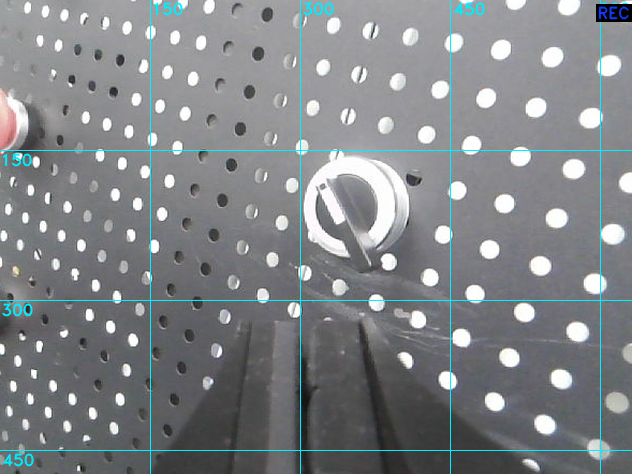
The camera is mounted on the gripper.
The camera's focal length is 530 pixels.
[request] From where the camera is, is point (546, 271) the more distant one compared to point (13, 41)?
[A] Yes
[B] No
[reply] B
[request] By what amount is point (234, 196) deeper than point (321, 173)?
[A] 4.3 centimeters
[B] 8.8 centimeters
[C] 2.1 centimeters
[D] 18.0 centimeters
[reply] A
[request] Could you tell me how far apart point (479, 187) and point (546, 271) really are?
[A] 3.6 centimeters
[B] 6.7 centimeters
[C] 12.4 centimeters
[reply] A
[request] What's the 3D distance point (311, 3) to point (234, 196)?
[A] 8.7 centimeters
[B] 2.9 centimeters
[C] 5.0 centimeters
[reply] A
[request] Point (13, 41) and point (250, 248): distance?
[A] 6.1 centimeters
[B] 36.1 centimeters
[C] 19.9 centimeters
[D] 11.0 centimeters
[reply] C
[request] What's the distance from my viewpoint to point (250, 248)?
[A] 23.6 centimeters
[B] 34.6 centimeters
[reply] A
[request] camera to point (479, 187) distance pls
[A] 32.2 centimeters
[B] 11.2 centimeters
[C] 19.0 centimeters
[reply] C
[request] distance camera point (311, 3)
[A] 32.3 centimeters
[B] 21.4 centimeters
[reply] B
